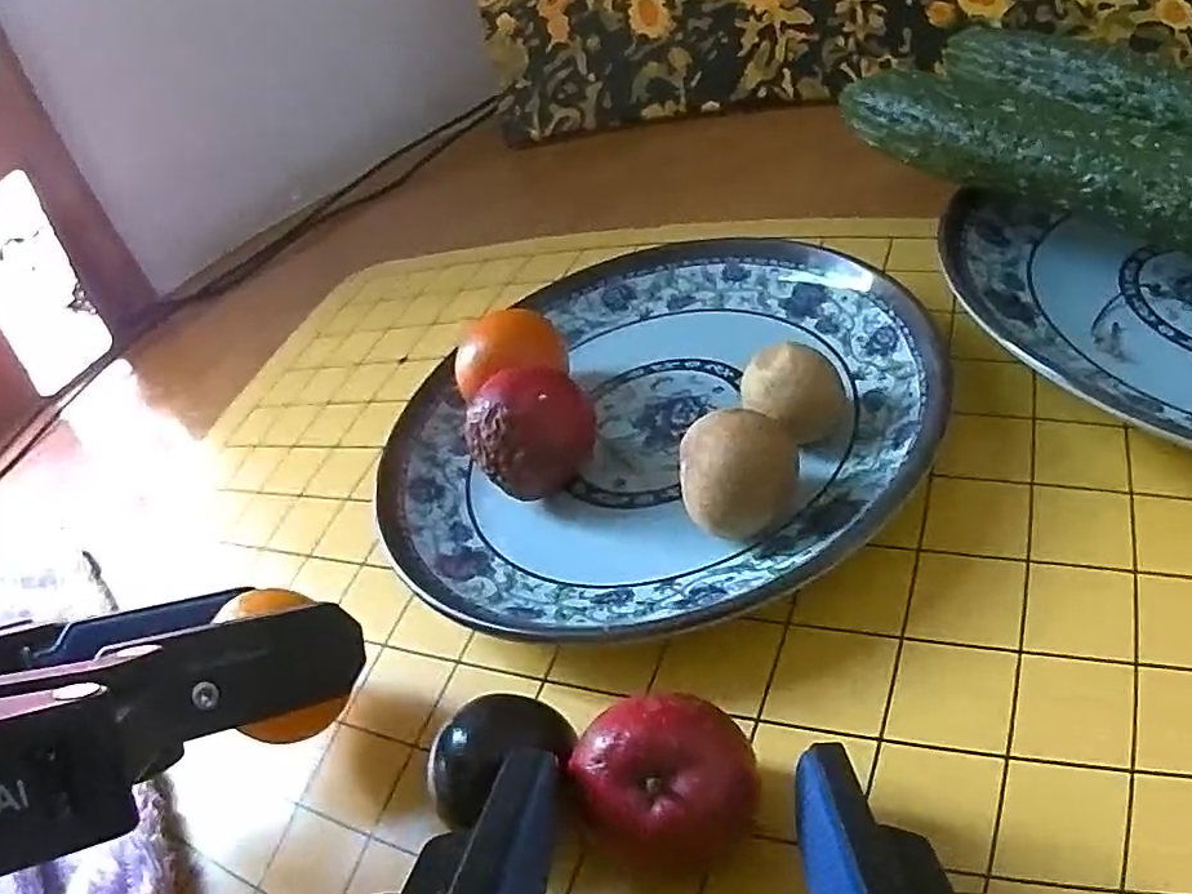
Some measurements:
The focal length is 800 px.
With x growing to the right, is centre_x minus the yellow grid board seen at <1164, 694>'s x greater than zero?
Answer:
no
Seen through the front of a slide of this image, which side holds the yellow grid board seen at <1164, 694>, right or left?
Answer:
right
